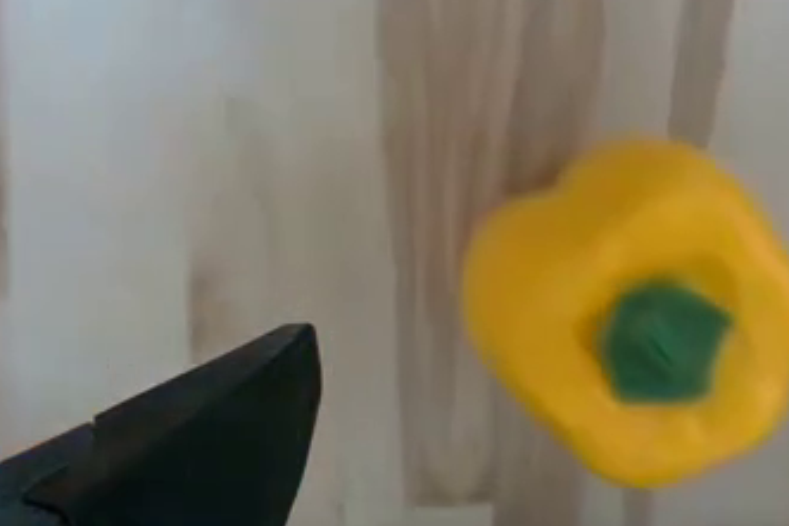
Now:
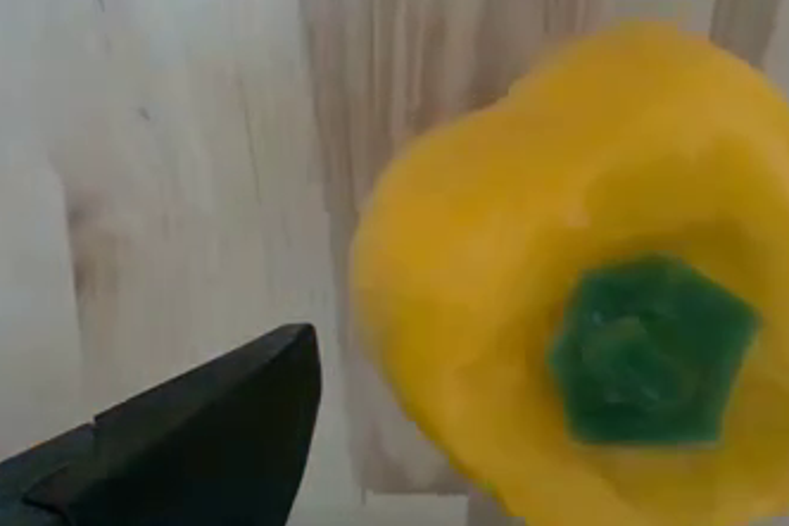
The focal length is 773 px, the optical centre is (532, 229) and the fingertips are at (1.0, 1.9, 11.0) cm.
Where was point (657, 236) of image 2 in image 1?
[663, 265]
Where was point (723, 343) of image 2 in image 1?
[711, 333]
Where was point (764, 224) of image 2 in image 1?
[731, 257]
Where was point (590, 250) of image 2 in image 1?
[622, 276]
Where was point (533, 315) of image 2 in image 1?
[586, 319]
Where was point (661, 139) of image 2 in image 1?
[664, 204]
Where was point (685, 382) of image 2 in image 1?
[689, 356]
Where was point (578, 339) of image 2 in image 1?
[617, 333]
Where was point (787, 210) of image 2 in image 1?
[751, 241]
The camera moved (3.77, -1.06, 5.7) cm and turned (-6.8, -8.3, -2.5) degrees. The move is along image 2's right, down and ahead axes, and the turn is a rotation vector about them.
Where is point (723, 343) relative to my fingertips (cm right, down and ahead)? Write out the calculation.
In image 1: (711, 333)
Lens distortion: small
Corrected for the turn = (711, 333) rotated by (6.8, 8.3, 2.5) degrees = (829, 254)
Parallax in x = 829 - 723 = 106 px
Pixels from centre = 829 - 532 = 297 px
Depth = (focal length · move right - pixels from centre · move ahead) / parallax = (773 · 3.77 - 297 · 5.7) / 106 = (2914.21 - 1692.9) / 106 = 1221.31 / 106 = 11.5 cm
Right of the camera = (x - centre x) · depth / focal length = (723 - 532) · 11.5 / 773 = 2.8 cm
Down from the camera = (y - centre y) · depth / focal length = (343 - 229) · 11.5 / 773 = 1.7 cm
From the fingertips = (right, down, depth) - fingertips = (2.8, 1.7, 11.5) - (1.0, 1.9, 11.0) = (1.8, -0.2, 0.5) cm
Is that point where the fingertips would close? maybe
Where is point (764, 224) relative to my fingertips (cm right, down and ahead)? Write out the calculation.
In image 1: (731, 257)
Lens distortion: small
Corrected for the turn = (731, 257) rotated by (6.8, 8.3, 2.5) degrees = (857, 176)
Parallax in x = 857 - 764 = 93 px
Pixels from centre = 857 - 532 = 325 px
Depth = (focal length · move right - pixels from centre · move ahead) / parallax = (773 · 3.77 - 325 · 5.7) / 93 = (2914.21 - 1852.5) / 93 = 1061.71 / 93 = 11.4 cm
Right of the camera = (x - centre x) · depth / focal length = (764 - 532) · 11.4 / 773 = 3.4 cm
Down from the camera = (y - centre y) · depth / focal length = (224 - 229) · 11.4 / 773 = -0.1 cm
From the fingertips = (right, down, depth) - fingertips = (3.4, -0.1, 11.4) - (1.0, 1.9, 11.0) = (2.4, -2.0, 0.4) cm
Is that point where the fingertips would close? maybe
